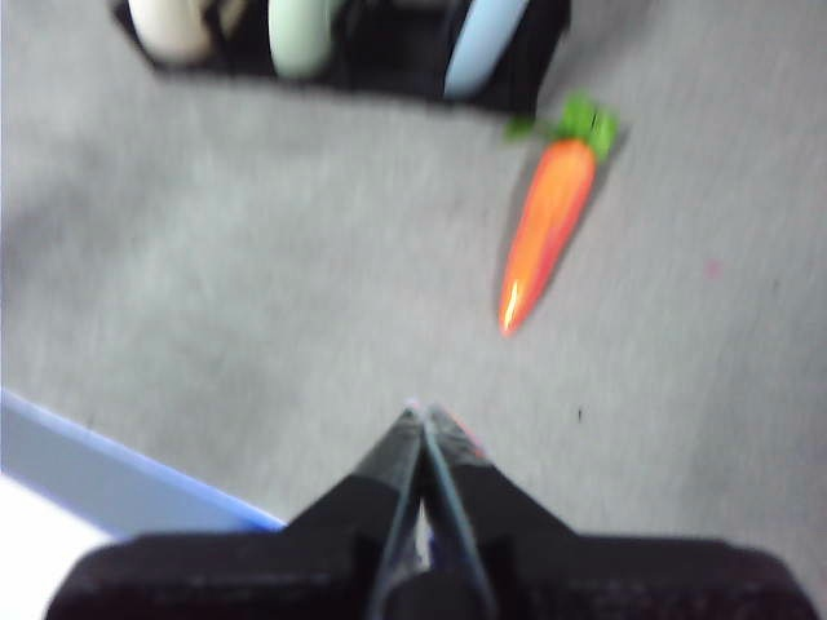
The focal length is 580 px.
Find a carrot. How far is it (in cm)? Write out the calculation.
Pixel: (584, 134)
Opposite edges: (500, 322), (595, 105)
Size in the image = √((595 − 500)² + (322 − 105)²) = 237 px
True size ≈ 17.1 cm
Depth = focal length × true size / size in the image = 580 × 17.1 / 237 = 41.8 cm
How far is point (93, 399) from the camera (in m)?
0.44
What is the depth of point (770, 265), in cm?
37.3
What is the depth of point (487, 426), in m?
0.37
